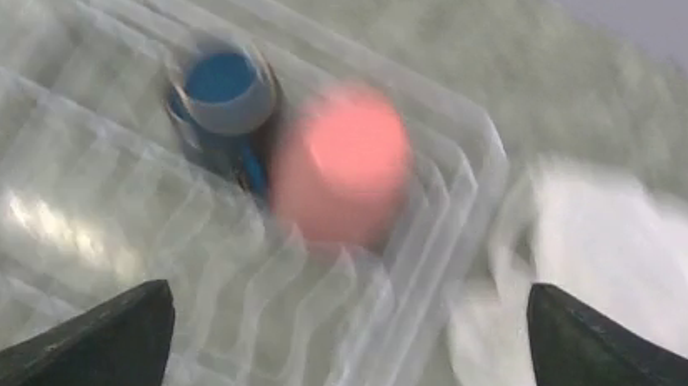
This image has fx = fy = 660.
### How far are the tips of the gripper jaws from the pink cup at pixel <344, 160>?
The pink cup at pixel <344, 160> is 17.6 cm away.

### What is the projected distance from the fingertips to the dark navy cup at pixel <225, 95> along the approach direction?
18.6 cm along the approach axis.

### If you want to line up with the dark navy cup at pixel <225, 95>, is it a left or a right move?
My answer: left.

